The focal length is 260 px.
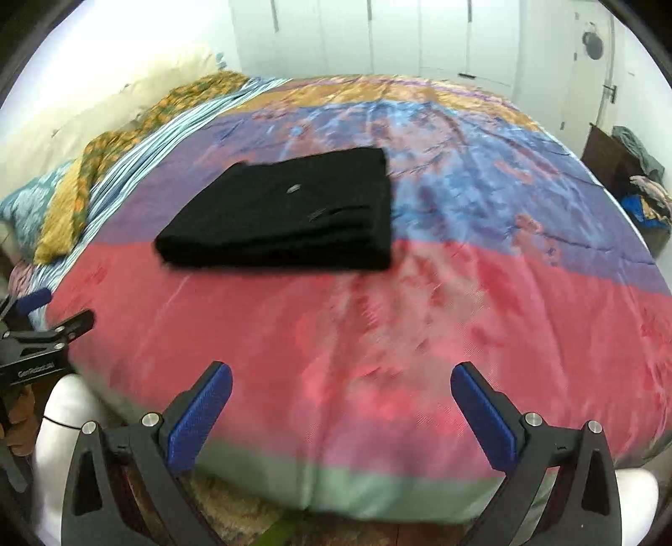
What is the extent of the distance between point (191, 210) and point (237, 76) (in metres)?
1.514

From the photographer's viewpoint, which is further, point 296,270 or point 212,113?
point 212,113

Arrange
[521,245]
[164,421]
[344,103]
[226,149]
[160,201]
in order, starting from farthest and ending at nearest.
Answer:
[344,103] > [226,149] > [160,201] > [521,245] > [164,421]

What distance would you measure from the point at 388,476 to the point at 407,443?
29mm

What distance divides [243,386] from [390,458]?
0.133 m

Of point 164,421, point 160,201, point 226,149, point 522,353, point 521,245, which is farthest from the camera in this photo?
point 226,149

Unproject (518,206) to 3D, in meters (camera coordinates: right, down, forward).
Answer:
(0.274, -0.126, 0.316)

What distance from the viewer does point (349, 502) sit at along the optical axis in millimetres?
143

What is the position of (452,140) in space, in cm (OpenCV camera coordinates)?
(24.2, -31.6, 45.1)

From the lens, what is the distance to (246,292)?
0.260 meters

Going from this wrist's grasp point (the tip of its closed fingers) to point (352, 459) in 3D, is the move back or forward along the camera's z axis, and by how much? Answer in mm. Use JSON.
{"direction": "forward", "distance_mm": 30}

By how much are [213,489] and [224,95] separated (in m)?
1.446

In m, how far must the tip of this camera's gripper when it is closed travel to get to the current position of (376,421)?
0.082

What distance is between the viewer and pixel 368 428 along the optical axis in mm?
172

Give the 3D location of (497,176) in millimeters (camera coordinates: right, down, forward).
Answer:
(278, -198, 365)

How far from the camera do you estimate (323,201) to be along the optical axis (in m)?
0.276

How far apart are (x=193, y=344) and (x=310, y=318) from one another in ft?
0.405

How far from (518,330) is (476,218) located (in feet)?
0.552

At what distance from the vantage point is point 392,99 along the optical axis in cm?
68.3

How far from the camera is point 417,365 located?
0.655 feet

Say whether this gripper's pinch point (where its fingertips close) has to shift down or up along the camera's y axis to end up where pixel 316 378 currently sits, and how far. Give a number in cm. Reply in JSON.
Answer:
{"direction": "down", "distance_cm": 3.6}

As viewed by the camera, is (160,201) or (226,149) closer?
(160,201)

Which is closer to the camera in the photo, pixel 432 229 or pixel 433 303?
pixel 433 303

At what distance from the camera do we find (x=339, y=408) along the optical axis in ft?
0.597

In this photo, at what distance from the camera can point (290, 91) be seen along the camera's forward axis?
91.1 centimetres

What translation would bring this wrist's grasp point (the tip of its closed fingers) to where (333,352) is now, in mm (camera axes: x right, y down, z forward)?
(-6, 17, 84)

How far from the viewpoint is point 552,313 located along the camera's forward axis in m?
0.210
